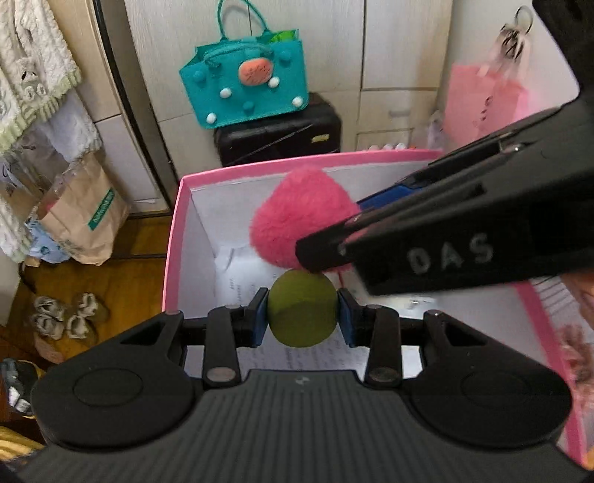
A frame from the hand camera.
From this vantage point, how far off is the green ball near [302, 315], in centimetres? About 12.7 centimetres.
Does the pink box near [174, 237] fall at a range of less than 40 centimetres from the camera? Yep.
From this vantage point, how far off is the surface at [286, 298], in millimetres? About 127 millimetres.
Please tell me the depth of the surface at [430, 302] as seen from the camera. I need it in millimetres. About 228 millimetres.
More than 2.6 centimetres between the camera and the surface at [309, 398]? Yep.
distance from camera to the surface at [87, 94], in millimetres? About 705 millimetres.
